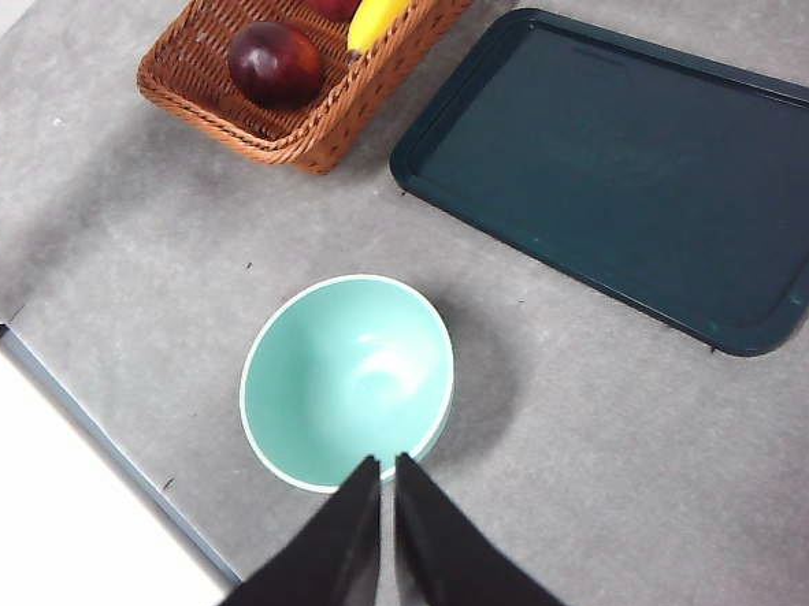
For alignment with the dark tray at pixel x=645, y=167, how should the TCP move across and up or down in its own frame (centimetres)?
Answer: 15.6 cm right, then 2.7 cm up
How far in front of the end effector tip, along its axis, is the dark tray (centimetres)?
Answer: 27.6 cm
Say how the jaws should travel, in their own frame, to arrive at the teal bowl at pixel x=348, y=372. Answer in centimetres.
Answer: 2.3 cm left, then 9.2 cm down, then 24.0 cm forward
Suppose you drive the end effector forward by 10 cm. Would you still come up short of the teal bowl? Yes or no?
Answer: Yes
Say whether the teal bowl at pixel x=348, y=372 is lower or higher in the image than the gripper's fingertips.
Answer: Higher
